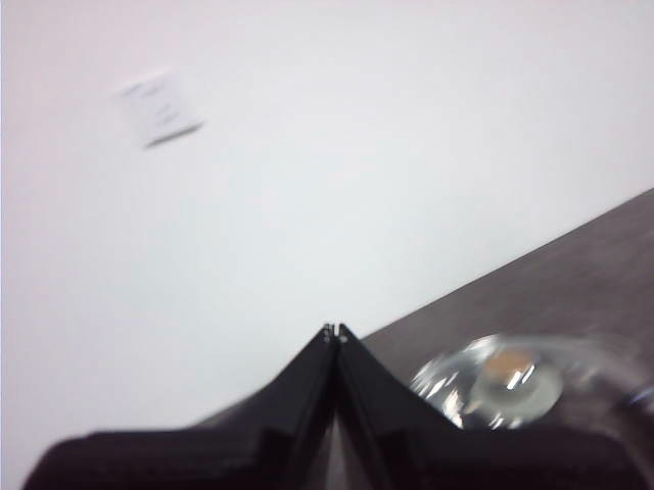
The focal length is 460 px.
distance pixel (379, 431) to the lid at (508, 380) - 35.4 cm
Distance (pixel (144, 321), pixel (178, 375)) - 11.8 cm
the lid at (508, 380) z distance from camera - 39.1 cm
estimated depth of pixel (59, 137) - 72.5 cm
